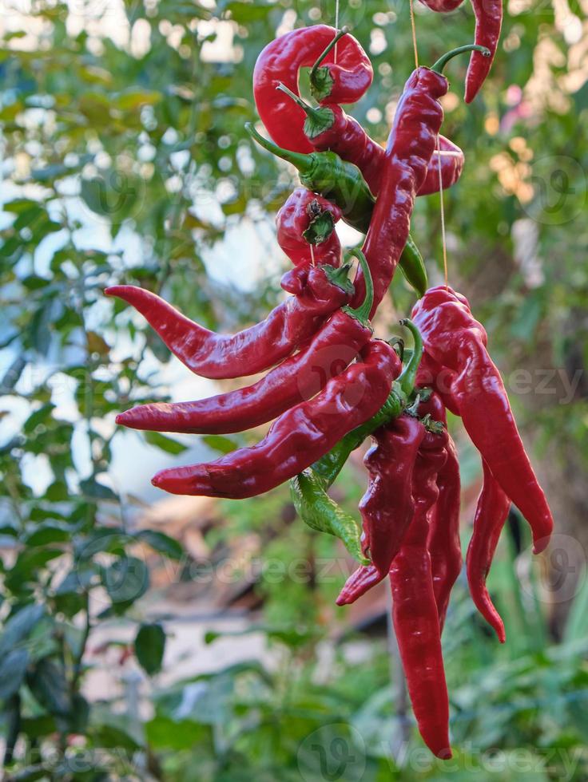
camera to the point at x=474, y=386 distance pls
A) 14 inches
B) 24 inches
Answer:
B)
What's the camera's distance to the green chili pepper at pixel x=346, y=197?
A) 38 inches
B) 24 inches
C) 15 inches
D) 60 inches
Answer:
B)
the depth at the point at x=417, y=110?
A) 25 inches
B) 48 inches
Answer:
A)
